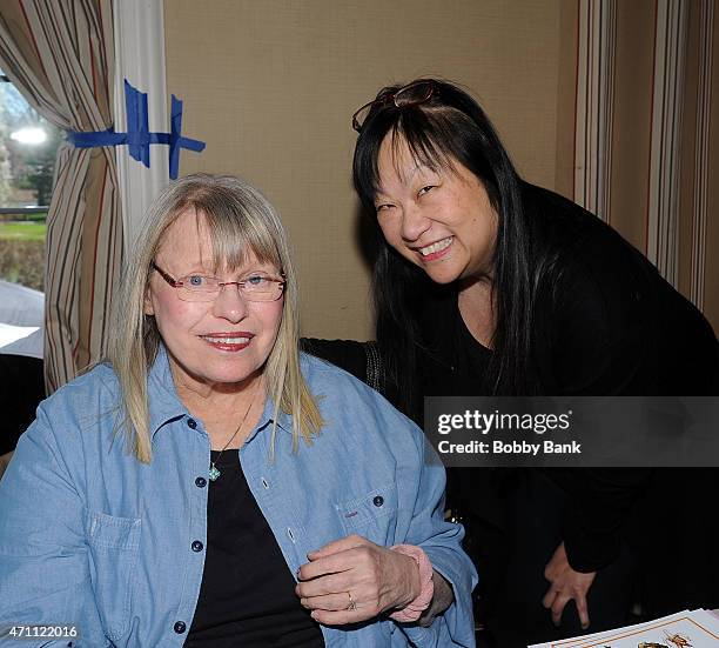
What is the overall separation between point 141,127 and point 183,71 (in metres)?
0.25

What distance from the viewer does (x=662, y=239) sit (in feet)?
11.1

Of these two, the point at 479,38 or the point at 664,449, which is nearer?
the point at 664,449

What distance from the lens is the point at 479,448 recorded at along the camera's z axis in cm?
200

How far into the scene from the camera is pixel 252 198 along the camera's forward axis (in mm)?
1514

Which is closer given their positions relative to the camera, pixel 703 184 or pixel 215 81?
pixel 215 81

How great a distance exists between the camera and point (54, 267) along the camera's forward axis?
280 cm

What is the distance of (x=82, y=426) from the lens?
4.74 ft

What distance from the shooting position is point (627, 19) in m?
3.20

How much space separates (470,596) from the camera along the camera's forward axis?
1581 millimetres

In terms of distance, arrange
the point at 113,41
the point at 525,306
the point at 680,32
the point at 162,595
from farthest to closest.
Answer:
the point at 680,32 > the point at 113,41 > the point at 525,306 > the point at 162,595

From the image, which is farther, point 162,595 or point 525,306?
point 525,306

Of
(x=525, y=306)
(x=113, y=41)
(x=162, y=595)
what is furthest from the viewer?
(x=113, y=41)

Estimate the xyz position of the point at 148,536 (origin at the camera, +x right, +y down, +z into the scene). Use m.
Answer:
(-0.37, 0.37, 1.41)

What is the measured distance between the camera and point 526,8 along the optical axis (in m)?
3.15

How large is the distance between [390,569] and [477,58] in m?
2.30

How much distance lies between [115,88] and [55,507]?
1.82 meters

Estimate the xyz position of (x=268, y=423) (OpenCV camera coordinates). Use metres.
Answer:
(-0.18, 0.19, 1.56)

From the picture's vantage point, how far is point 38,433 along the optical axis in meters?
1.42

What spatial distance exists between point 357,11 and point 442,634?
2237 millimetres

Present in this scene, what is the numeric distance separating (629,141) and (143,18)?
195 cm

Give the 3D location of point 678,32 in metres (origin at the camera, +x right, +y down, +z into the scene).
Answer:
(1.29, -1.18, 3.24)

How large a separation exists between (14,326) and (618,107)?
267cm
